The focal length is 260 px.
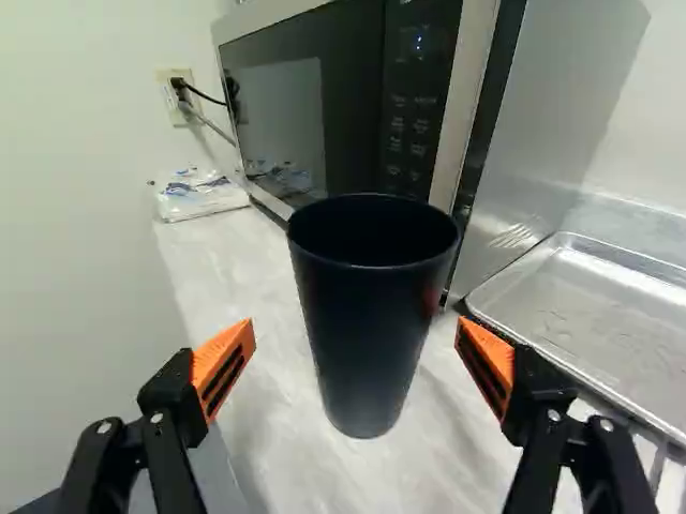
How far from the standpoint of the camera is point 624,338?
0.280 m

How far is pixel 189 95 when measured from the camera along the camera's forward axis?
569 millimetres

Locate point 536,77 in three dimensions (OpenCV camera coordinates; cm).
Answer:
(13.2, -13.6, 17.9)

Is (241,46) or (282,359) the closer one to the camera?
(282,359)

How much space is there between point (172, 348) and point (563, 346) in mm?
985

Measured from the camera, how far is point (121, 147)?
53.5 centimetres

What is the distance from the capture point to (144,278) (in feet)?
2.231

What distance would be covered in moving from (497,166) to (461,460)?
228 millimetres

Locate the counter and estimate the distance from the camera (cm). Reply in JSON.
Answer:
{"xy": [264, 311], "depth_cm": 31.6}

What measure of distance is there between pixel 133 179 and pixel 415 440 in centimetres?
74.1

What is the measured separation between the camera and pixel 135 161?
0.560 metres

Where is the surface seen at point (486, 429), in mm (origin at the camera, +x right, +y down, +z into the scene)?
(109, 133, 206)

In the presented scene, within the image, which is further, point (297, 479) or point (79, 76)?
point (79, 76)

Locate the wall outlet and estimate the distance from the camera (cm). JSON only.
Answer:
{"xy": [172, 96], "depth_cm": 55.5}

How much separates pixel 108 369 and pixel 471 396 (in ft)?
3.140

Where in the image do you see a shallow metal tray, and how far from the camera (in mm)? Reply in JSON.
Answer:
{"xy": [600, 311], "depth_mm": 318}

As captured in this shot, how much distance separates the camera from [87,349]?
660 mm

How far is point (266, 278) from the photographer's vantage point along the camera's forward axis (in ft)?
1.207

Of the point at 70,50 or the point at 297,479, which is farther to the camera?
the point at 70,50

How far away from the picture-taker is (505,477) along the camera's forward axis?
0.180 meters
